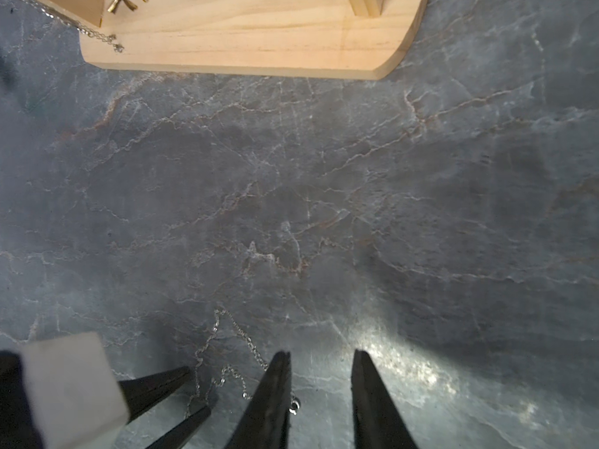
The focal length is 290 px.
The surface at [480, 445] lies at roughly 5.0 inches from the camera.
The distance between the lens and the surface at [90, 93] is 9.6 inches.
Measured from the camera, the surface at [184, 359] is 8.1 inches away.
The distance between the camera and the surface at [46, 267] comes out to 10.9 inches.
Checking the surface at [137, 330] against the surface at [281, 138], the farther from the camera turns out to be the surface at [137, 330].
